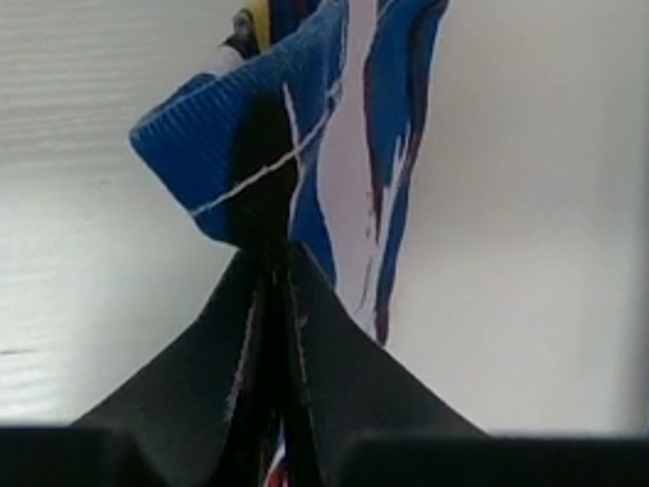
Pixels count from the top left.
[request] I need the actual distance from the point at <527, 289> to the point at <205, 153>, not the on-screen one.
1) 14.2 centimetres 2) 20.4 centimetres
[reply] 2) 20.4 centimetres
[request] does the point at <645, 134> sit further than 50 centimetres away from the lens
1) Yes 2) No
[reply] 2) No
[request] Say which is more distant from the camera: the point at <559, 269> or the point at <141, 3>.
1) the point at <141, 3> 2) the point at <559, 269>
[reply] 2) the point at <559, 269>
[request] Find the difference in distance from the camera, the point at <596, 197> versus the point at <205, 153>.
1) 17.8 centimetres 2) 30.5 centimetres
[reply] 1) 17.8 centimetres
